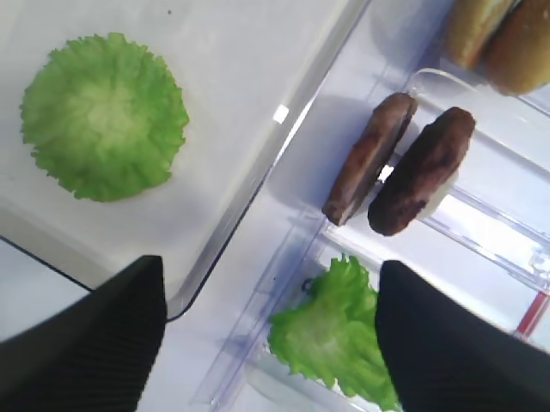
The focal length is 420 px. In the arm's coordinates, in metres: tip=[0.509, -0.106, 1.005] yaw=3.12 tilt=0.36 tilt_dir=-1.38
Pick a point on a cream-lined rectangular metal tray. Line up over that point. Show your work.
Cream-lined rectangular metal tray: at (259, 164)
Going straight down, the gripper lands at: (294, 218)
Error right in the image ≈ -0.027 m
Error up in the image ≈ 0.041 m
Image right, in the arm's axes = (cos(yaw), sin(yaw)) = (cos(3.12), sin(3.12)) = (-1.000, 0.022)
Image up, in the arm's axes = (-sin(yaw), cos(yaw)) = (-0.022, -1.000)
Move = error right × image right + error up × image up = -0.027 × (-1.000, 0.022) + 0.041 × (-0.022, -1.000) = (0.026, -0.042) m
Goal = tip + move = (0.509, -0.106) + (0.026, -0.042) = (0.535, -0.148) m
Length of the move = √(0.026² + (-0.042)²) = 0.049 m
Lined up before the move (within 0.02 m)? 0.049 ≥ 0.02, so no
